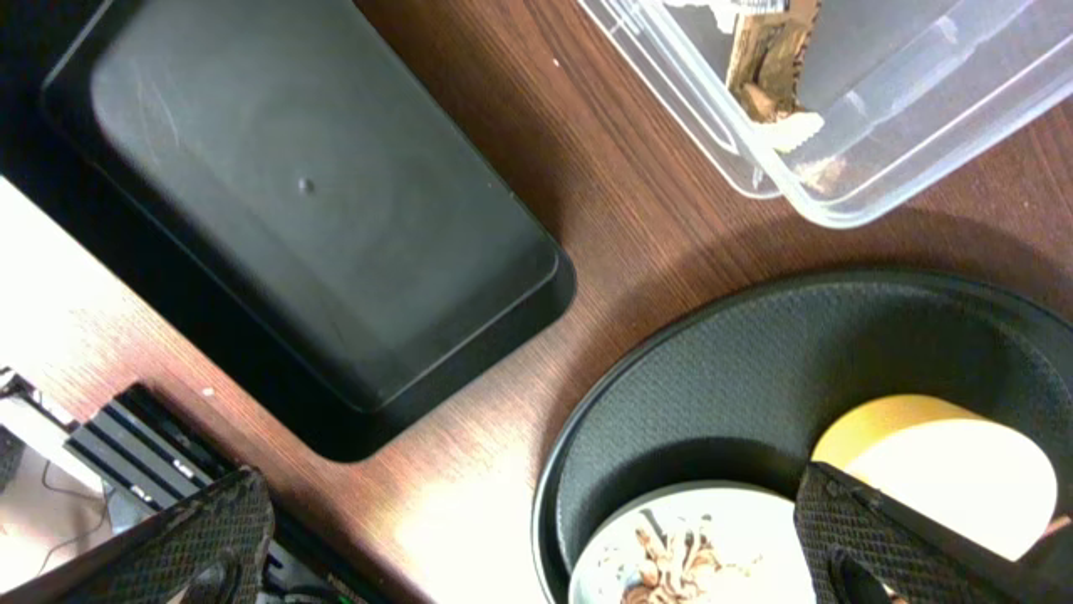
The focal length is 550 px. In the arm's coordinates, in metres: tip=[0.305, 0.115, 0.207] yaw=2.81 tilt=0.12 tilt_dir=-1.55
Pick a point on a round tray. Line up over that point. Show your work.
Round tray: pixel (713, 408)
Spot straight below the gripper: (553, 235)
Offset right in the image ≈ 0.099 m
Offset up in the image ≈ -0.110 m
Image right, in the arm's axes = (cos(yaw), sin(yaw)) = (cos(2.81), sin(2.81)) = (-0.946, 0.326)
Image up, in the arm's axes = (-sin(yaw), cos(yaw)) = (-0.326, -0.946)
Move = offset right * image right + offset up * image up = 0.099 * (-0.946, 0.326) + (-0.110) * (-0.326, -0.946) = (-0.058, 0.136) m
Target = tip + move = (0.305, 0.115) + (-0.058, 0.136) = (0.247, 0.251) m
Length of the move = sqrt((-0.058)^2 + 0.136^2) = 0.148 m
Already lined up (within 0.02 m)? 0.148 >= 0.02, so no
